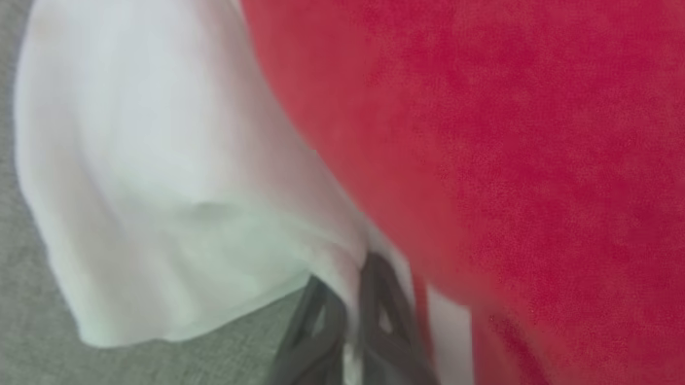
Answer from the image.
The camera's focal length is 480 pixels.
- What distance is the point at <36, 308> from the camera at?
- I'd say 91 mm.
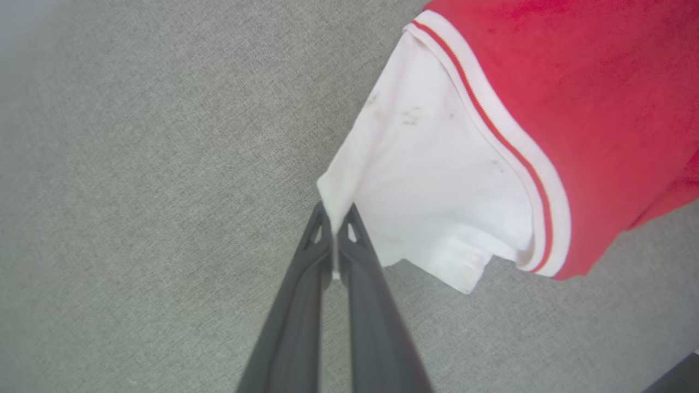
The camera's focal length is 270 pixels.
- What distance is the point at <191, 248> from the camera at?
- I'd say 163 mm.
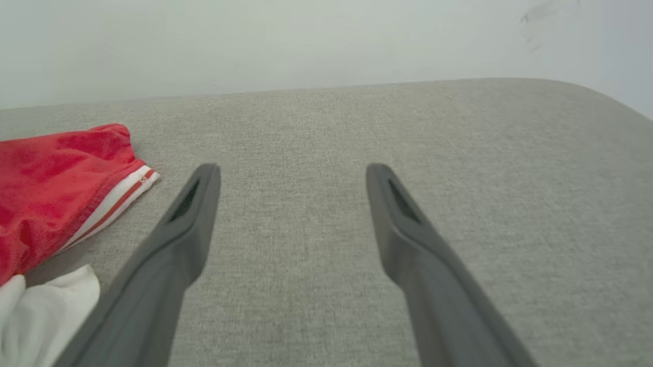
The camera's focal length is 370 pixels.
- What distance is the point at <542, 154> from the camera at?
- I'd say 276 mm.
